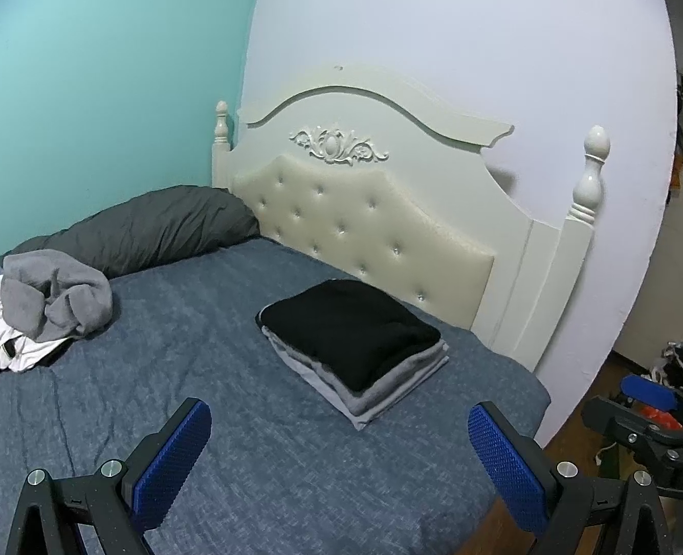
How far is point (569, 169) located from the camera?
22.44 inches

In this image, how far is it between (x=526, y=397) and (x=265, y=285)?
2.477ft

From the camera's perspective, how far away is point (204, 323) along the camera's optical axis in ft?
2.38

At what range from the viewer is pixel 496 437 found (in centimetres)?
8.7

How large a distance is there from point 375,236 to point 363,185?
148mm

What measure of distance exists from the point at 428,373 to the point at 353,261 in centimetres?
44.4

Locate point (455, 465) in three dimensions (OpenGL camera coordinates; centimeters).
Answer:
(19.2, -30.8, -42.9)

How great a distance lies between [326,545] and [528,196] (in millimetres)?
823

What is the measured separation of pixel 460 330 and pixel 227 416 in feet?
1.93

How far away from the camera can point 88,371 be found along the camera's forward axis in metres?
0.50

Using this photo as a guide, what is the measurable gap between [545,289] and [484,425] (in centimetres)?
64.6

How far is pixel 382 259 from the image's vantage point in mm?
878

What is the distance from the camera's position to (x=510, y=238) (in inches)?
25.25

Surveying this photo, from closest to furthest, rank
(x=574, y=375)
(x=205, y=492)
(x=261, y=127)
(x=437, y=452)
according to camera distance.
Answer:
(x=205, y=492) < (x=437, y=452) < (x=574, y=375) < (x=261, y=127)

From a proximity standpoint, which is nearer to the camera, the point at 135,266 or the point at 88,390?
the point at 88,390

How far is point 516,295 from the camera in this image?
66.3 centimetres

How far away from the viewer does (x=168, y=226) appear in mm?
941

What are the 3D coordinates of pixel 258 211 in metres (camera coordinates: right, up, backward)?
(-0.321, 0.262, -1.178)

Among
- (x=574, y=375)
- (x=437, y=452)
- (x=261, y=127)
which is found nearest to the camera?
(x=437, y=452)

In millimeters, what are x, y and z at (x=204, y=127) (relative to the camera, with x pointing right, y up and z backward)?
(-625, 707, -1240)

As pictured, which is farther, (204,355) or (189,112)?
(189,112)

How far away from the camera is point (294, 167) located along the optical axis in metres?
1.00

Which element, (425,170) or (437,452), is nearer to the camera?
(437,452)
